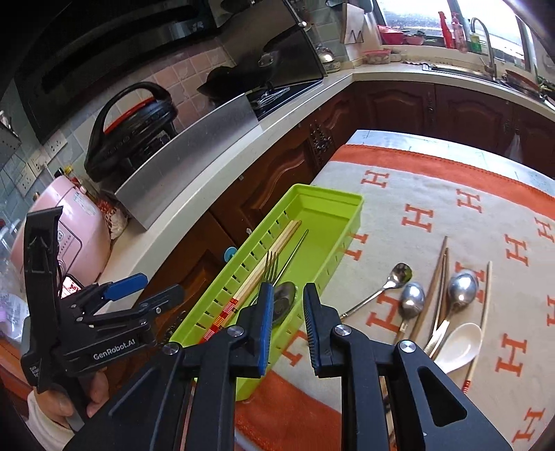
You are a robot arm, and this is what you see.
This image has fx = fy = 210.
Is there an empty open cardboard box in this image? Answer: No
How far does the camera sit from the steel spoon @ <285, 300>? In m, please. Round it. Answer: 0.24
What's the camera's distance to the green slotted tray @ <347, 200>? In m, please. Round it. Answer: 0.29
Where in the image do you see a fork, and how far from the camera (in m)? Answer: <272, 267>, 0.29 metres
